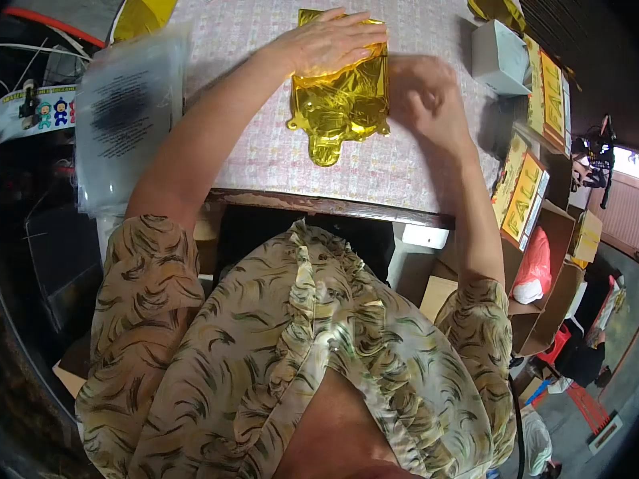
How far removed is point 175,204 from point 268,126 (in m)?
0.17

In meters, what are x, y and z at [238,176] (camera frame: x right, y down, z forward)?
(-0.110, -0.086, 0.316)

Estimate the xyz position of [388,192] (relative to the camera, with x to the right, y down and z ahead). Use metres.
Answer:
(0.101, -0.068, 0.346)

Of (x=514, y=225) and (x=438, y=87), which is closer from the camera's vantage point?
(x=438, y=87)

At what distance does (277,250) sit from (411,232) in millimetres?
794

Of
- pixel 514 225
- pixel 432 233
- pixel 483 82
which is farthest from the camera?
pixel 432 233

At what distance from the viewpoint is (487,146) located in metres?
0.34

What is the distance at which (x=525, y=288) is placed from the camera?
740 millimetres

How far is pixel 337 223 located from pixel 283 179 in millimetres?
169

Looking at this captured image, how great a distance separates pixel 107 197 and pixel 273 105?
29.1cm

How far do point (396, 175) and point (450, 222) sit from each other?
0.423 ft

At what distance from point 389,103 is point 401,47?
0.11 meters

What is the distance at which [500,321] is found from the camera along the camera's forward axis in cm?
25.3

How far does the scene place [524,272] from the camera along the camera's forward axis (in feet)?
2.47

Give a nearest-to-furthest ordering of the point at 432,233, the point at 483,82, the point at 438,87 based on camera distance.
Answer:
the point at 438,87
the point at 483,82
the point at 432,233

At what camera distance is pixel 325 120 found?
310mm

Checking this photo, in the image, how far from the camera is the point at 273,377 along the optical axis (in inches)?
5.99

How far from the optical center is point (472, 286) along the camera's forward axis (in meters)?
0.32

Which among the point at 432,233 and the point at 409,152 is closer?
the point at 409,152

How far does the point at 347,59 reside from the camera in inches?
10.70

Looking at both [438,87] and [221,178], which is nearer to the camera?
[438,87]

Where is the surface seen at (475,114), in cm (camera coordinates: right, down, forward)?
(27.1, -21.1, 32.0)

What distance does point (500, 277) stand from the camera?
0.30m
